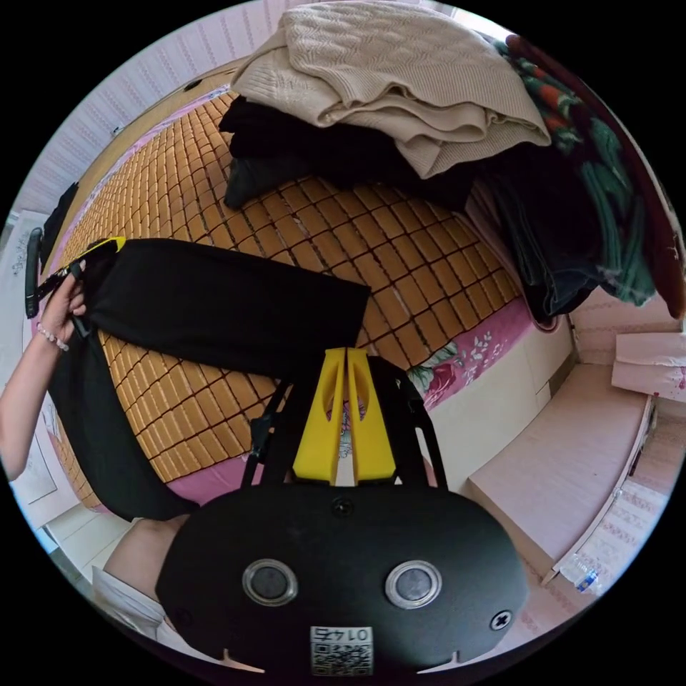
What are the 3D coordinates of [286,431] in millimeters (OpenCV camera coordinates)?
(-21, 31, 70)

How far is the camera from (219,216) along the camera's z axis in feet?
0.689

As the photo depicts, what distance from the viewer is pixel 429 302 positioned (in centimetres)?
22.0

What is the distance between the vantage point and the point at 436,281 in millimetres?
219

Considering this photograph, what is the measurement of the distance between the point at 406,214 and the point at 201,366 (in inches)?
12.88

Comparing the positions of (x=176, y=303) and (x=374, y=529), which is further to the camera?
(x=176, y=303)

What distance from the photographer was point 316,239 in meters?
0.215

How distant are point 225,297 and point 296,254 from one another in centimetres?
9.9

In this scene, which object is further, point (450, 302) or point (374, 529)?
point (450, 302)

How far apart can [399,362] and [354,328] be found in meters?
0.064

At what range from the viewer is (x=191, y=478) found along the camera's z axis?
0.711 ft

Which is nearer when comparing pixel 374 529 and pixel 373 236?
pixel 374 529

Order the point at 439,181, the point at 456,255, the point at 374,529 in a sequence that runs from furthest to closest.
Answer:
the point at 456,255
the point at 439,181
the point at 374,529

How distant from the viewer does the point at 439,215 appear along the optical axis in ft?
0.714

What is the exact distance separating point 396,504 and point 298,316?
0.198 m

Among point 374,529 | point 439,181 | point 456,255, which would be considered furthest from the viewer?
point 456,255

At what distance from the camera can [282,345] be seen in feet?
0.706

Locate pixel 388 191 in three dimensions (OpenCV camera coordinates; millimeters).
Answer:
(63, -213, 216)

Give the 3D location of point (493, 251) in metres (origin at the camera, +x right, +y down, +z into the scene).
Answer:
(0.216, -0.141, 0.216)

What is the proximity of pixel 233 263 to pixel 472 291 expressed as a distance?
30.2 cm

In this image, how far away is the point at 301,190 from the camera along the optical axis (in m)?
0.213

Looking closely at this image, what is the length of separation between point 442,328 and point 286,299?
18.4 cm

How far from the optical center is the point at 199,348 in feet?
0.692
